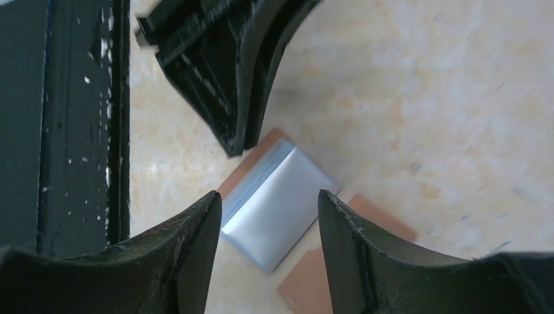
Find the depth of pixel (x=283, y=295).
Approx. 246 millimeters.
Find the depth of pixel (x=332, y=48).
Approx. 277 millimeters.
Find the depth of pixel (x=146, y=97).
Approx. 272 millimeters.
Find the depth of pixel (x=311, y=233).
Approx. 254 millimeters.
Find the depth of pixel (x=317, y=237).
Approx. 253 millimeters.
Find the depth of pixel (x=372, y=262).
Approx. 70 millimeters.
